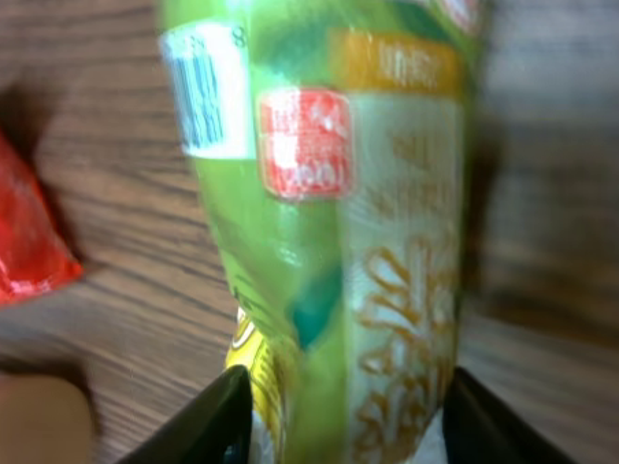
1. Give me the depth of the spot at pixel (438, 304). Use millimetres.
75 millimetres
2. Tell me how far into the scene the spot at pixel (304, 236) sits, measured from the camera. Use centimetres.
6.8 centimetres
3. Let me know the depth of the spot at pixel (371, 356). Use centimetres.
7.3 centimetres
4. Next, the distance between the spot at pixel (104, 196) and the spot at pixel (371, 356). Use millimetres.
123 millimetres
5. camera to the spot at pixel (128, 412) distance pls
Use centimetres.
17.4 centimetres
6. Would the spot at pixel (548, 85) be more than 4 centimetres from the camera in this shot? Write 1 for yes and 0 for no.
1
